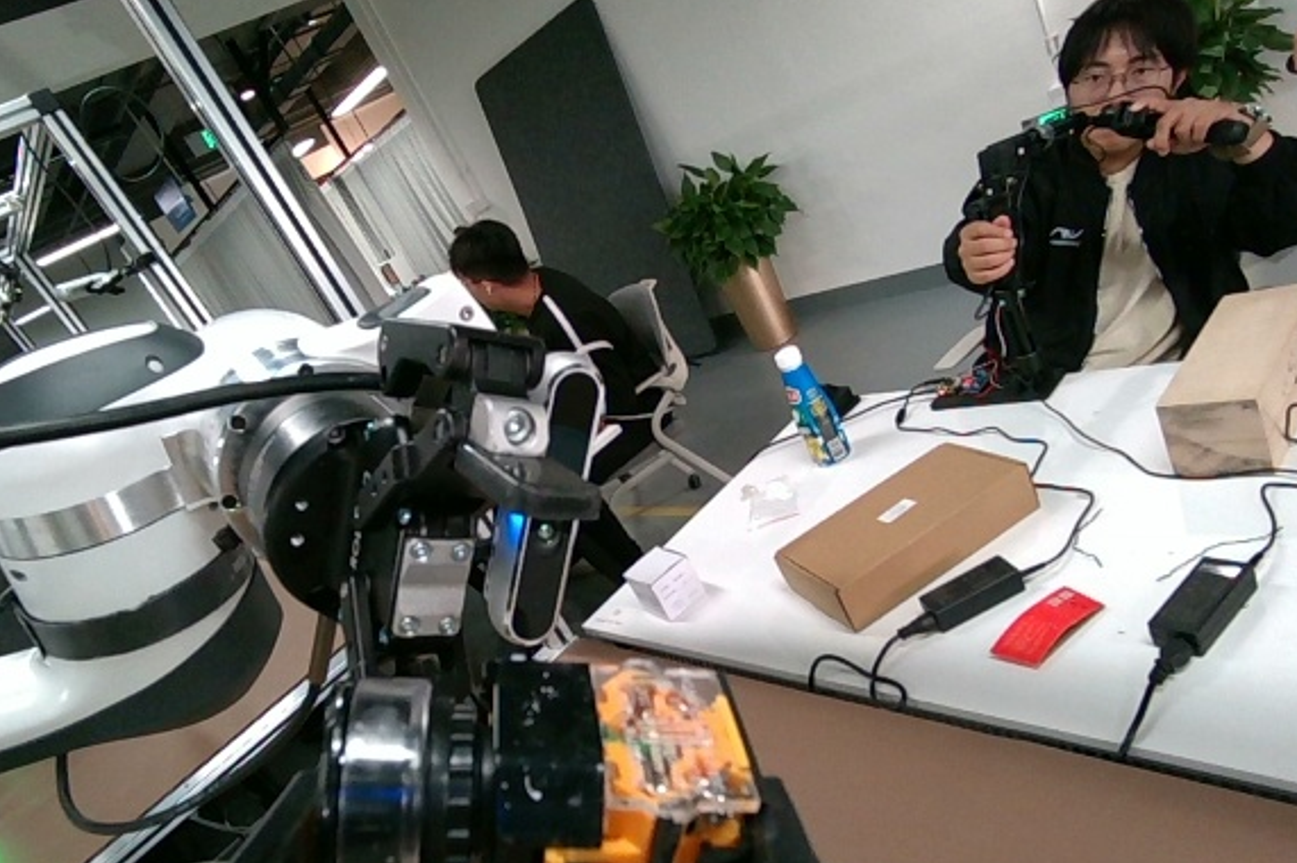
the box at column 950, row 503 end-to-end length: 31cm.
